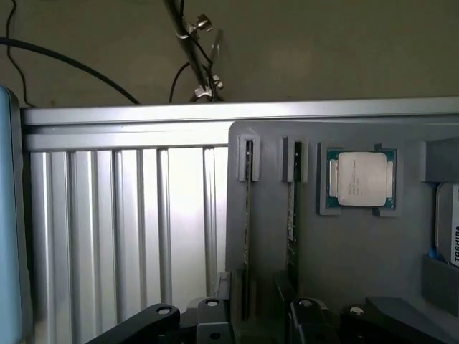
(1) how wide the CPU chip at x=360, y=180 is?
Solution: roughly 51 mm
